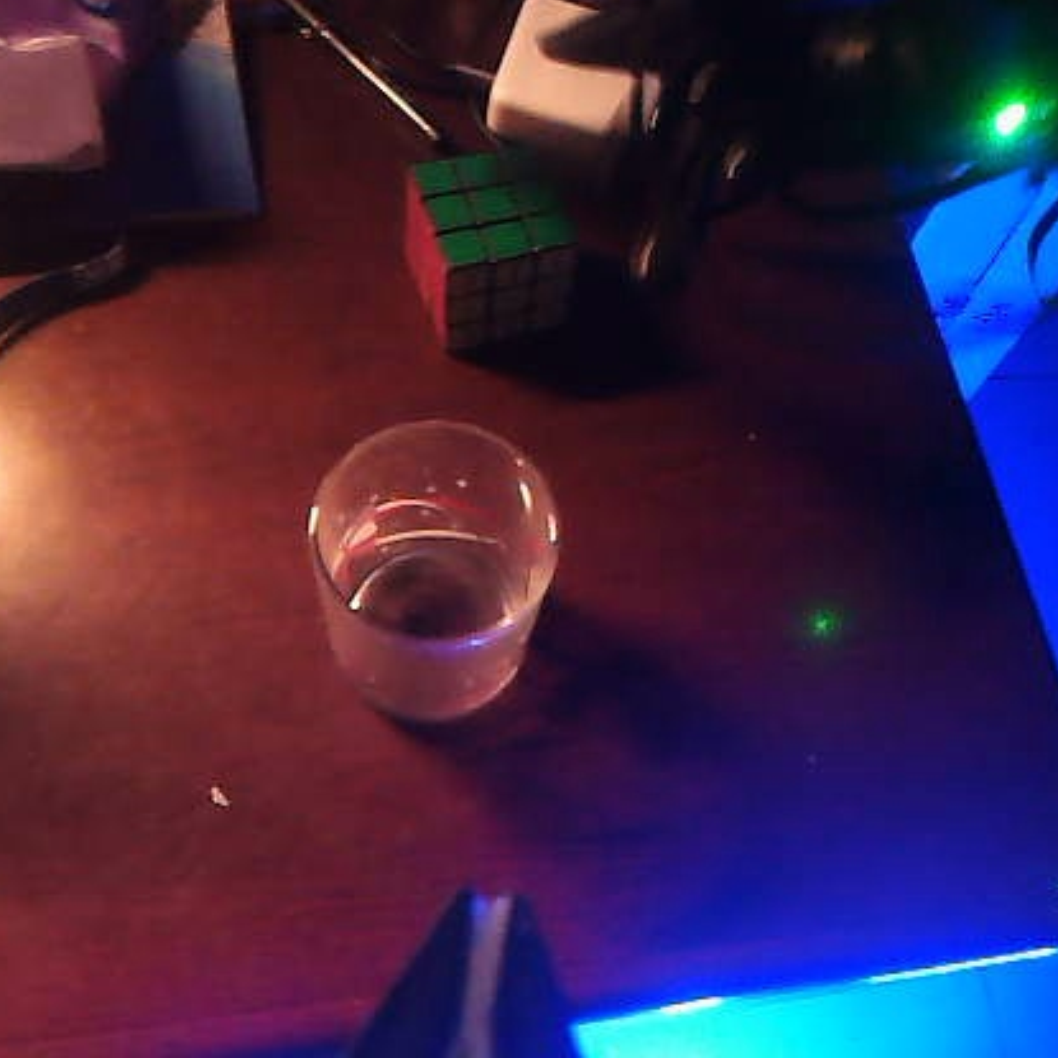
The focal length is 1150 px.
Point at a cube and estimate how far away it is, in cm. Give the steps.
Pixel: (485, 228)
Edge pixels: (467, 157), (512, 335)
Span in the image = sqrt((512 - 467)**2 + (335 - 157)**2) = 184 px
Real span ~ 7.8 cm
Distance = focal length * real span / span in the image = 1150 * 7.8 / 184 = 48.8 cm
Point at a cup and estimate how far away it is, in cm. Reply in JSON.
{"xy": [434, 516], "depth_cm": 43.8}
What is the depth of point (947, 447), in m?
0.531
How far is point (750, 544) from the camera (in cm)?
49.0
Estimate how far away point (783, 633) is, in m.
0.471
